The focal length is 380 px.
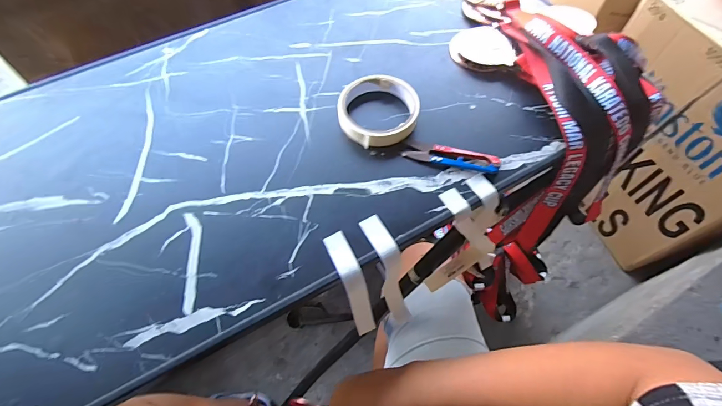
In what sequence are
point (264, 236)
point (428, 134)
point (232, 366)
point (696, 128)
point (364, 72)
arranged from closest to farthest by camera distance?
point (264, 236) → point (428, 134) → point (364, 72) → point (696, 128) → point (232, 366)

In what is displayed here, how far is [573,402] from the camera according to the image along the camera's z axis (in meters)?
0.31

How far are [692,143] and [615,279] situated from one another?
1.480 ft

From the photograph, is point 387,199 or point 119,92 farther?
point 119,92

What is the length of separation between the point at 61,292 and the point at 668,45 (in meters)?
1.12

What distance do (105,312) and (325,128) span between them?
0.918 ft

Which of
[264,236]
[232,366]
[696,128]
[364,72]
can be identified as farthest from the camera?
[232,366]

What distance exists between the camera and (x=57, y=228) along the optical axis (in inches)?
15.92

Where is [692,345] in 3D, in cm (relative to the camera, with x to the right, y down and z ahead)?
(58.6, 25.2, 66.3)

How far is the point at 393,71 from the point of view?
461mm

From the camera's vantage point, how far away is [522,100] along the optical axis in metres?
0.43

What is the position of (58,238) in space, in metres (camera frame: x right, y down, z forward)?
(-0.331, 0.039, 0.410)

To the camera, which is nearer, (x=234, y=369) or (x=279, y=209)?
(x=279, y=209)

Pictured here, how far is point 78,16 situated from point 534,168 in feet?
2.63

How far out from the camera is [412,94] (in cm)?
42.0

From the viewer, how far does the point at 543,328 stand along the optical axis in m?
1.02

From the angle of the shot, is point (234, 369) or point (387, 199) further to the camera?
point (234, 369)

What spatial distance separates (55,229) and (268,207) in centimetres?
24.1

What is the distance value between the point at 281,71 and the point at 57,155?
0.27 meters

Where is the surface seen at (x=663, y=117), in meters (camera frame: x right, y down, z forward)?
(0.691, -0.196, 0.857)

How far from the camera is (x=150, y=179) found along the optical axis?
38.9cm

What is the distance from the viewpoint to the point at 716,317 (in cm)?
68.4

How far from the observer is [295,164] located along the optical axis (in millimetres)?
401
